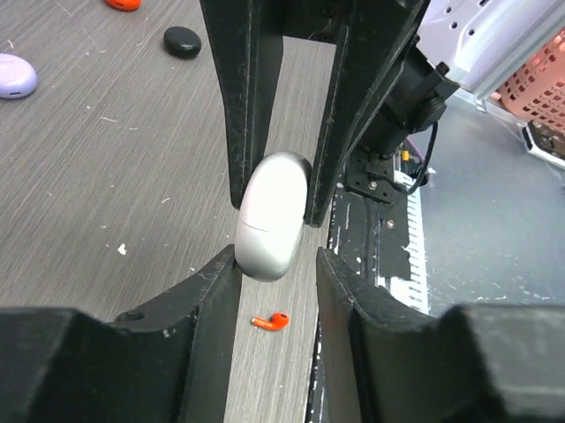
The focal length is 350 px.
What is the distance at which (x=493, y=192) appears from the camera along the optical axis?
555 millimetres

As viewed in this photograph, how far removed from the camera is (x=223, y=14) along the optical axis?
9.3 cm

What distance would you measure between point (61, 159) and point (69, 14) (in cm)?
22.7

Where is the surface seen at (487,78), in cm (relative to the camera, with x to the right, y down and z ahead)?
(41.3, -27.0, 69.0)

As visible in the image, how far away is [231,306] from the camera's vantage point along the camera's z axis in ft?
0.39

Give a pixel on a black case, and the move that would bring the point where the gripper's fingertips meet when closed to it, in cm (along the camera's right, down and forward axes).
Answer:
[182,41], offset (-12.8, -23.9, 29.7)

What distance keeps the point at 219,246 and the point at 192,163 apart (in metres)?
0.10

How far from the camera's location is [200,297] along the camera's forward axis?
8.8cm

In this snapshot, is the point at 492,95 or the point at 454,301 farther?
the point at 492,95

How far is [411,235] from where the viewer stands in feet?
1.43

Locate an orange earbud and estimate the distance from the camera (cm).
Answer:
(270, 322), 31.5 cm

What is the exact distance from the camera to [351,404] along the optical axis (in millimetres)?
78

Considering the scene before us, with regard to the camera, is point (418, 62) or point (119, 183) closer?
point (119, 183)

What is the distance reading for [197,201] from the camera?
354mm

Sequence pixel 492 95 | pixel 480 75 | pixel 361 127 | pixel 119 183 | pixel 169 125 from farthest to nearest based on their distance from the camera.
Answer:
pixel 492 95 > pixel 480 75 > pixel 169 125 > pixel 119 183 > pixel 361 127

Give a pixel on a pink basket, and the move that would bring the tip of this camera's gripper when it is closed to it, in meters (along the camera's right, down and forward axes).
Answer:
(540,88), offset (0.511, -0.263, 0.525)

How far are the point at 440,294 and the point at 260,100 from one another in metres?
0.37

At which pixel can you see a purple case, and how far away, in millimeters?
(13, 75), 329 millimeters

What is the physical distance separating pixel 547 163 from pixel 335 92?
771mm

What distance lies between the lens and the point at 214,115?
42.5cm

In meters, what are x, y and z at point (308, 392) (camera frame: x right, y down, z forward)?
(0.022, 0.154, 0.295)
